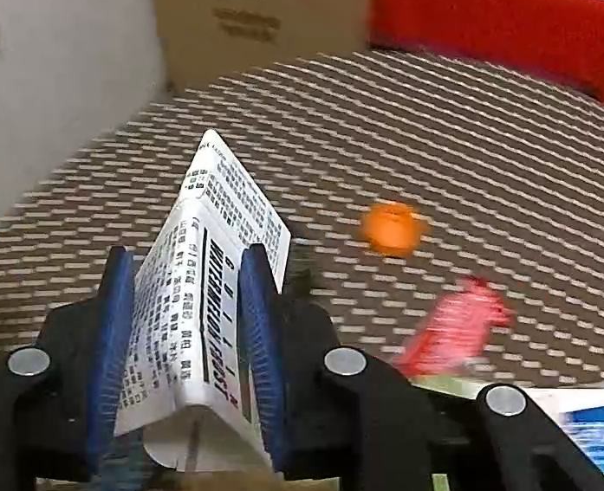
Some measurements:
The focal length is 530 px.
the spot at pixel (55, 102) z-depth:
905 mm
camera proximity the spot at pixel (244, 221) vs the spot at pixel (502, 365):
the spot at pixel (244, 221)
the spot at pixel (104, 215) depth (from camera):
301 mm
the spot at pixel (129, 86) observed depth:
1143 mm
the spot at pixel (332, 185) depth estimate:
320 mm
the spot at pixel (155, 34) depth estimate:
1167 mm
